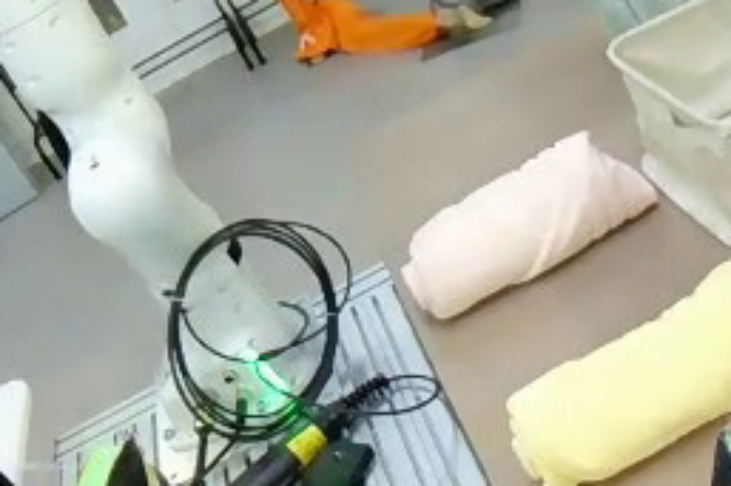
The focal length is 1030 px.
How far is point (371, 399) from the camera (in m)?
1.121
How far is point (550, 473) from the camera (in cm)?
68.9
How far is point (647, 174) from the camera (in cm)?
100.7
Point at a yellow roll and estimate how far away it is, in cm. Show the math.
Position in the image: (729, 345)
Edge pixels: (626, 334), (687, 433)
Size in the image = sqrt((687 - 626)^2 + (433 - 334)^2) = 116 px
True size ≈ 8.4 cm
Distance = focal length * true size / size in the image = 1030 * 8.4 / 116 = 74.6 cm
